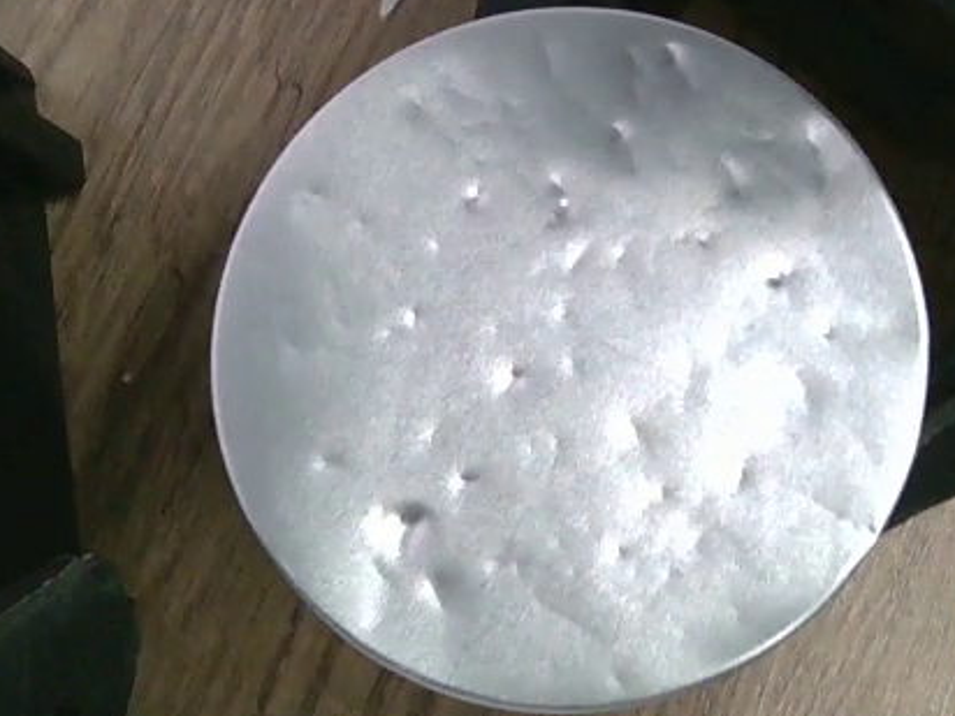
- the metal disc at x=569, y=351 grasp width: 3.2 inches
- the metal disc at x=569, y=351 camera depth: 4.1 inches
